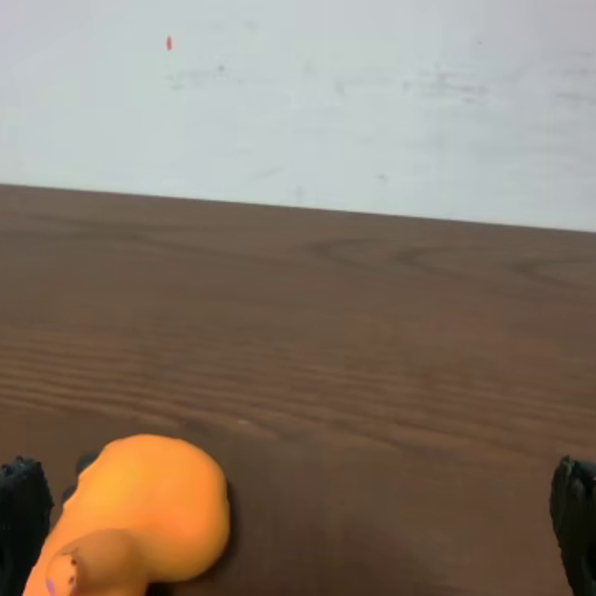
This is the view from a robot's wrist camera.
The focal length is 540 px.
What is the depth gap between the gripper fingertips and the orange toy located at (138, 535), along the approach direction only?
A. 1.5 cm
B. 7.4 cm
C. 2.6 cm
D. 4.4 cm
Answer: B.
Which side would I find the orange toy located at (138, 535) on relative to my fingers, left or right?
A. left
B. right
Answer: A.
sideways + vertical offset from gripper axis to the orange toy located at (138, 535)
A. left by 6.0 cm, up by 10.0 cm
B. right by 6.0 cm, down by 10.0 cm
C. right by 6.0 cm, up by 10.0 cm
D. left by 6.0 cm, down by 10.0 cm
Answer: D.
